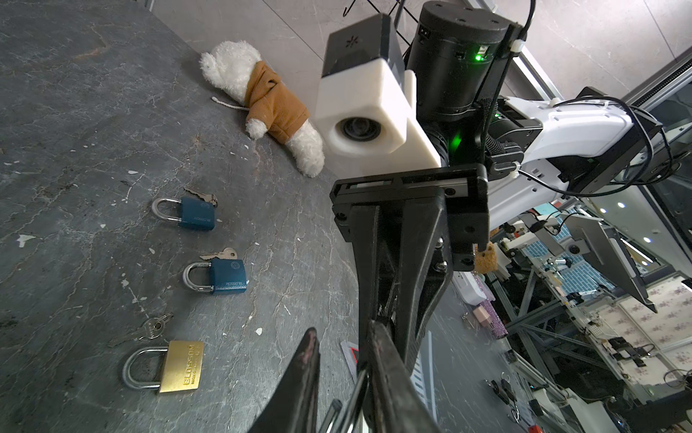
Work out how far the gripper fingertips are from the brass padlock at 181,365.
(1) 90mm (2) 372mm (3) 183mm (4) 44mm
(3)

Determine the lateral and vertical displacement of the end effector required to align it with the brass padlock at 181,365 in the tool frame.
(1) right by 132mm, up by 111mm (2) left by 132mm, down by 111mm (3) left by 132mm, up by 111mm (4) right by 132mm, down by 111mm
(2)

